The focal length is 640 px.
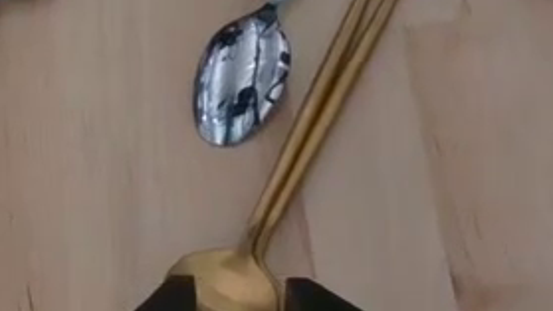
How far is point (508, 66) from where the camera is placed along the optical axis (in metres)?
0.261

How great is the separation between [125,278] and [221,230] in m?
0.040

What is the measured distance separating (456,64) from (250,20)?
8.1cm

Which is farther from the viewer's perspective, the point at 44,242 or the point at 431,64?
the point at 431,64

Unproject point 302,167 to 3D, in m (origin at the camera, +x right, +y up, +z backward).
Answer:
(0.009, -0.005, -0.243)

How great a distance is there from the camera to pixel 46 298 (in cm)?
23.2

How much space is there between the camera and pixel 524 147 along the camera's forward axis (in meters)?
0.249

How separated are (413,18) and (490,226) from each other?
8.8 cm

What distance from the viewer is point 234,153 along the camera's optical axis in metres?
0.251

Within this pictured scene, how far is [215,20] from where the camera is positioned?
0.271 meters

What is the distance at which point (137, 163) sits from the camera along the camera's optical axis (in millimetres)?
250

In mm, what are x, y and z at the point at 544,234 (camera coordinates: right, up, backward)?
(93, -28, -238)

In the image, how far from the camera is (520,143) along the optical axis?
0.250 meters

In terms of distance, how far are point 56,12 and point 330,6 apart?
0.117 metres

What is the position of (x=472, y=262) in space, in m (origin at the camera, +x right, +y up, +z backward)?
(0.068, -0.038, -0.235)

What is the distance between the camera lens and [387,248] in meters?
0.237

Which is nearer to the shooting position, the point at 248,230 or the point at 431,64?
the point at 248,230

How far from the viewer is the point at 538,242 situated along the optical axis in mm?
237

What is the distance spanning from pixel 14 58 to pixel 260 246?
0.134m
